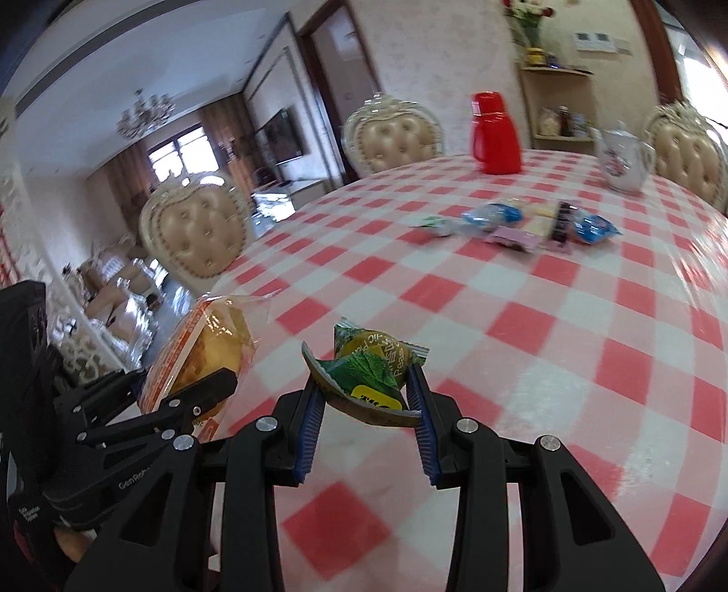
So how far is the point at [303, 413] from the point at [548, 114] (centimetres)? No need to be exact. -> 158 cm
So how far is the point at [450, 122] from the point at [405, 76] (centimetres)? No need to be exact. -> 46 cm
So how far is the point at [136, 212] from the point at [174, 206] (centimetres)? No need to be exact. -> 438 cm
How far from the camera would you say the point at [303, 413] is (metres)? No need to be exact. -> 0.08 m
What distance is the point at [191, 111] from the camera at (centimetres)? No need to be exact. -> 349 cm
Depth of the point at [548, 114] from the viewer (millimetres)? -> 923 mm
